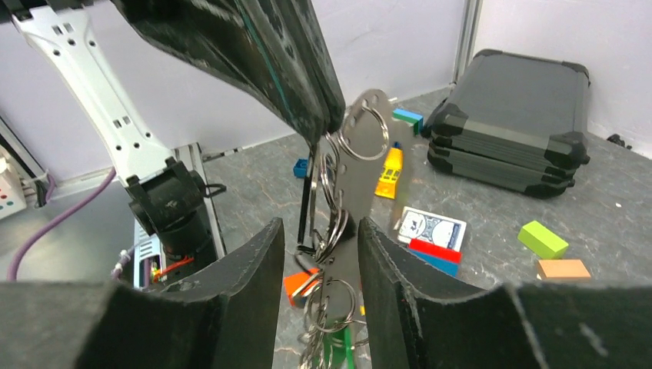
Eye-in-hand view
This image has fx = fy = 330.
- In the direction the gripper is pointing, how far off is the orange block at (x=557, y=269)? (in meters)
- 0.093 m from the fingertips.
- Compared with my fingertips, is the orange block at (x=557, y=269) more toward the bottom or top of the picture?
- The orange block at (x=557, y=269) is nearer the bottom of the picture than the fingertips.
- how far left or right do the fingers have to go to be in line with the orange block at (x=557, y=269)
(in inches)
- My estimate is 11.3 in to the right.
